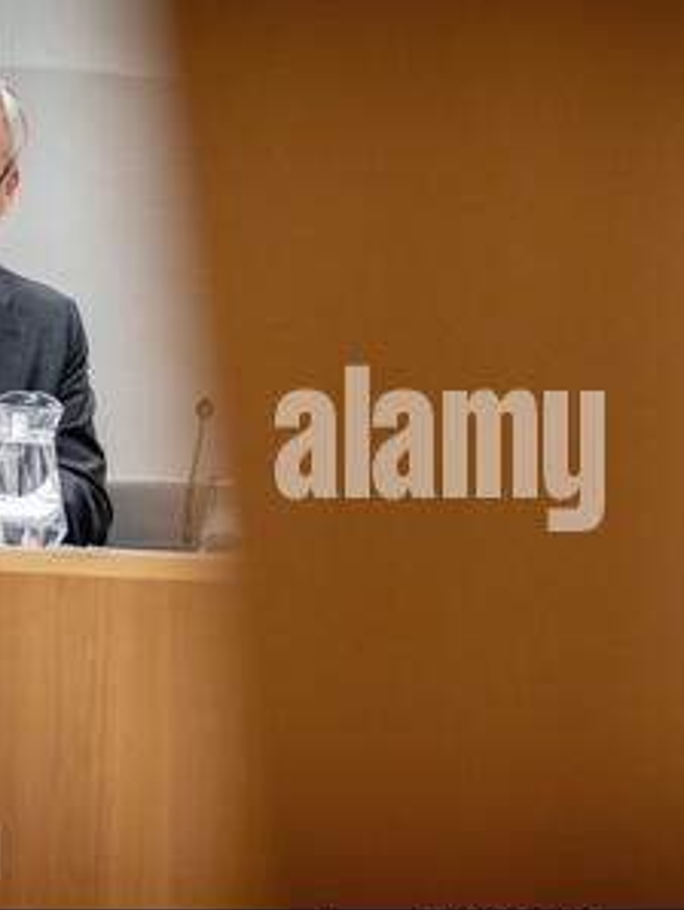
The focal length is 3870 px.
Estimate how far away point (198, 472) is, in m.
5.977
